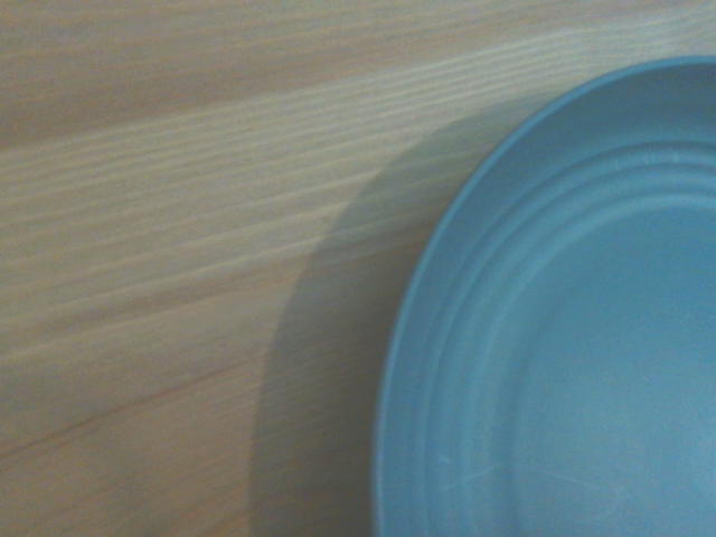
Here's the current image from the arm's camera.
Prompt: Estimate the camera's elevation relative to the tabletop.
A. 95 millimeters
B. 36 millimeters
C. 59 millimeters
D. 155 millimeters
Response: D

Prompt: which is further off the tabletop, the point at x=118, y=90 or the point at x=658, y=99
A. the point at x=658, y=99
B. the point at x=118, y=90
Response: A

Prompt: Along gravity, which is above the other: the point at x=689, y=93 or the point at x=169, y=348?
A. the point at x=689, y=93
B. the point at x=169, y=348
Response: A

